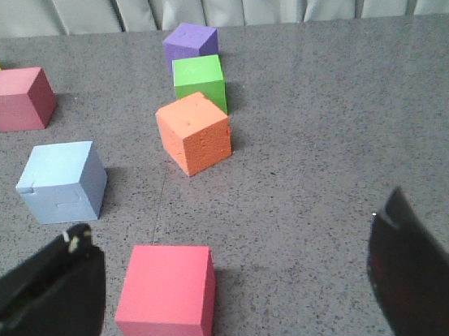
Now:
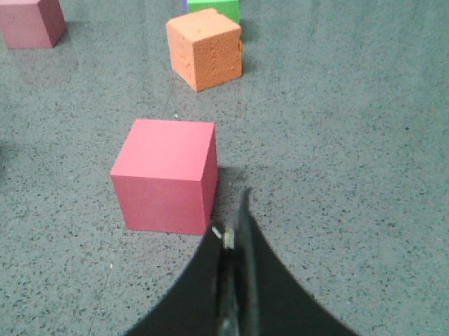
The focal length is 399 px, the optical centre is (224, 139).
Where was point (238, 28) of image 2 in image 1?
[225, 117]
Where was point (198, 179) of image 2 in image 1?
[198, 323]
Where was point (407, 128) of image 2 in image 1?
hidden
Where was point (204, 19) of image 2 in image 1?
[191, 108]
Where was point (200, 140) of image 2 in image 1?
[198, 269]
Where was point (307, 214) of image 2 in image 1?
[302, 324]
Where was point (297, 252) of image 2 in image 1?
out of view
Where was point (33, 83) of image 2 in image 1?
hidden
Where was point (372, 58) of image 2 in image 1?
[355, 127]
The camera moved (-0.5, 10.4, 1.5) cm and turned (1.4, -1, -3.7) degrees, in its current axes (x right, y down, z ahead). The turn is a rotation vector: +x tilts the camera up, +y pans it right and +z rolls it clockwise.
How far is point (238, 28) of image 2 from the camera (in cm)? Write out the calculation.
Match in image 1: (225, 117)
Lens distortion: small
Without the rotation = (225, 117) rotated by (-1.4, 1, 3.7) degrees = (233, 127)
Disparity in y = 127 - 28 = 99 px
Pixels from centre = 127 - 139 = -12 px
Depth = (focal length * move down - pixels from centre * move ahead) / disparity = (399 * 10.4 - (-12) * 1.5) / 99 = (4149.6 - (-18)) / 99 = 4167.6 / 99 = 42.1 cm
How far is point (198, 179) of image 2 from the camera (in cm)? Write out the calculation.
Match in image 1: (198, 323)
Lens distortion: small
Without the rotation = (198, 323) rotated by (-1.4, 1, 3.7) degrees = (192, 333)
Disparity in y = 333 - 179 = 154 px
Pixels from centre = 333 - 139 = 194 px
Depth = (focal length * move down - pixels from centre * move ahead) / disparity = (399 * 10.4 - 194 * 1.5) / 154 = (4149.6 - 291) / 154 = 3858.6 / 154 = 25.1 cm
